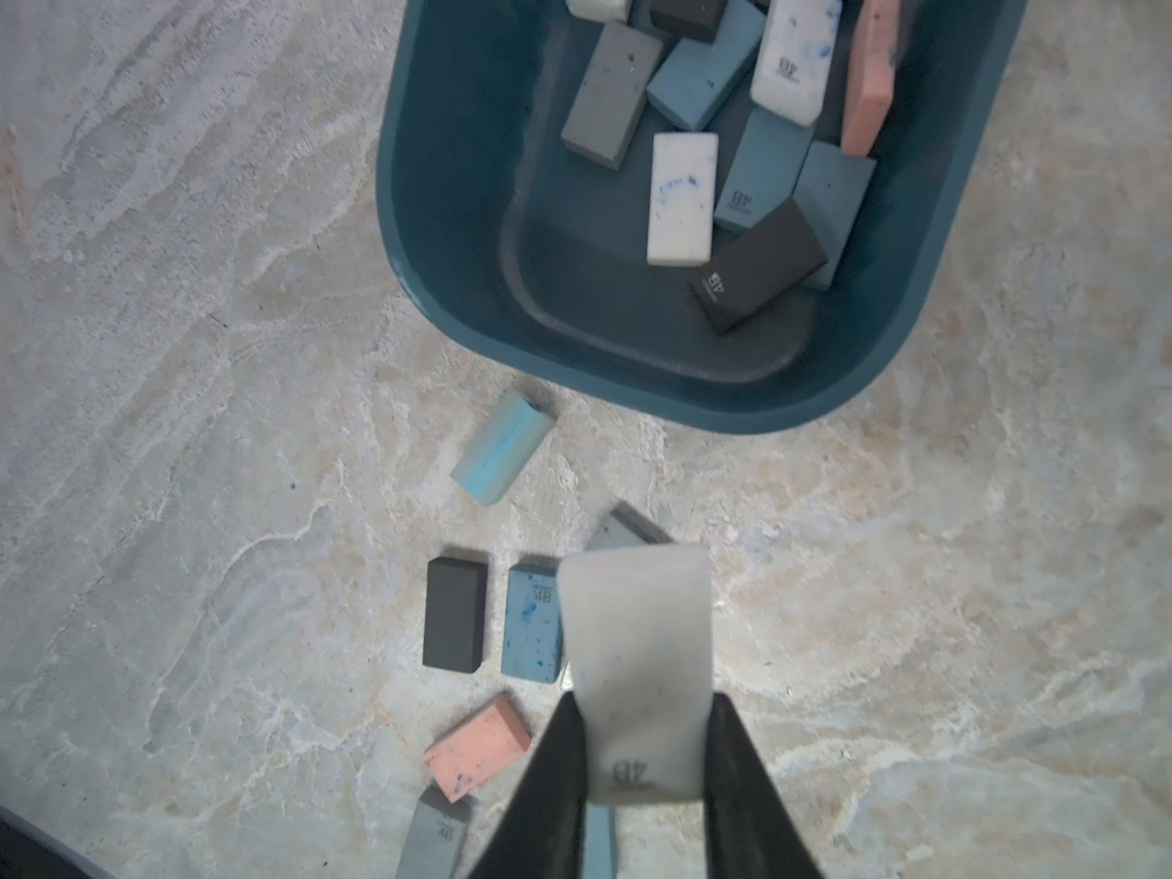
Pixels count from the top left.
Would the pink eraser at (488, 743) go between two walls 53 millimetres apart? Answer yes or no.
yes
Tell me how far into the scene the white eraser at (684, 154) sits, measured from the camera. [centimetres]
Somewhere near 18.6 centimetres.
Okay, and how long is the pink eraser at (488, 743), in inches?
around 1.9 inches
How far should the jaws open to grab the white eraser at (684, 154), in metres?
It measures about 0.024 metres.
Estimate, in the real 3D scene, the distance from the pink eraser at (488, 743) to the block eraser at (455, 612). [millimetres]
56 millimetres
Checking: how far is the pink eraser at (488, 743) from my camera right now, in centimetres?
The camera is 21.8 centimetres from the pink eraser at (488, 743).
